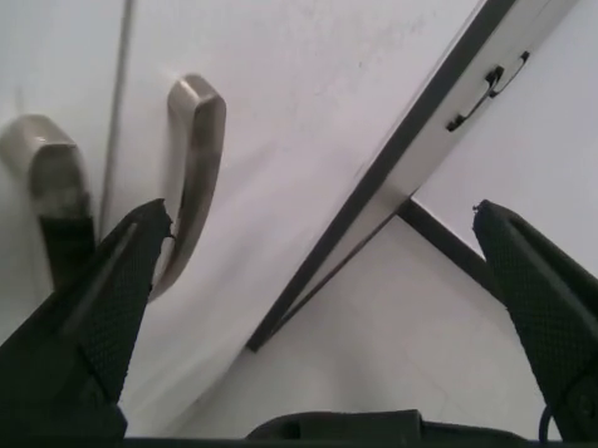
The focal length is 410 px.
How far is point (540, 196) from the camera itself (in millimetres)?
1022

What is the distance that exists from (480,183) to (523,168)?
0.106 m

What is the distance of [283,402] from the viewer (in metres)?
0.773

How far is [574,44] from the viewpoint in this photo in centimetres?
87.3

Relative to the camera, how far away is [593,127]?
0.913 metres

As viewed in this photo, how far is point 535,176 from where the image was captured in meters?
1.011

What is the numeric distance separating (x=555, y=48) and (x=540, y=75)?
6.0 centimetres

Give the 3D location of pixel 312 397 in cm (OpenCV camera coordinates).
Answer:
(2.4, 33.9, 79.3)

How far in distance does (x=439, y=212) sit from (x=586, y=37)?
0.515 metres

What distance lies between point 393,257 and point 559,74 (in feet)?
1.895

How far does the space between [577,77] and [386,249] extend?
0.590m

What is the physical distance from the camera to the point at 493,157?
104.3 cm

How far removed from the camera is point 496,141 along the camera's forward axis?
3.362 feet

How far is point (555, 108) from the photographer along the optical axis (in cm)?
93.5

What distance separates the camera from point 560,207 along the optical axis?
1010mm

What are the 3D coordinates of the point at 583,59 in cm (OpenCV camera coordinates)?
(60.1, -34.8, 87.6)

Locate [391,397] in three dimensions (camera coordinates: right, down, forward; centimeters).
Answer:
(19.7, 37.4, 87.9)

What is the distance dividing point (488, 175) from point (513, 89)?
0.703 feet
